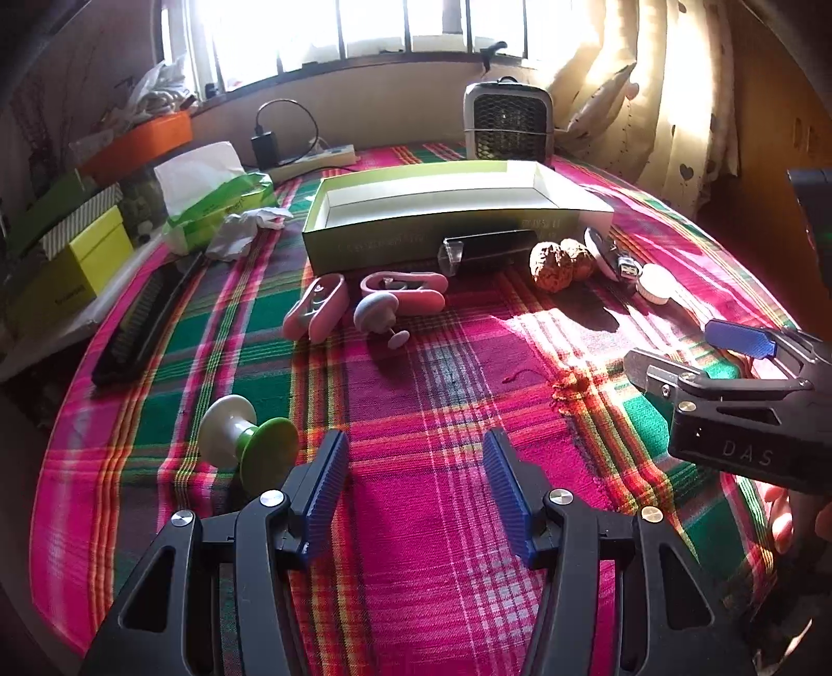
Question: Sorting the grey fan heater @ (507, 113) and the pink clip @ (322, 306) by pixel row counted from the top, smallest first, which ends up first in the list: the grey fan heater @ (507, 113) or the pink clip @ (322, 306)?
Answer: The grey fan heater

Question: From the camera's perspective, is 'to the left of the pink clip @ (322, 306)' a wrong description of where the grey fan heater @ (507, 113) is?
Answer: Yes

Question: If the robot clears objects from right to left in the image, which does it pick first, the grey fan heater @ (507, 113) or the pink clip @ (322, 306)?
Answer: The grey fan heater

Question: In a depth map from this camera where larger values mean farther, would the pink clip @ (322, 306) have a larger value than the grey fan heater @ (507, 113)?
Answer: No

Question: Would the camera flash's light be stronger by the time it reached the grey fan heater @ (507, 113) than at the pink clip @ (322, 306)?
Answer: No

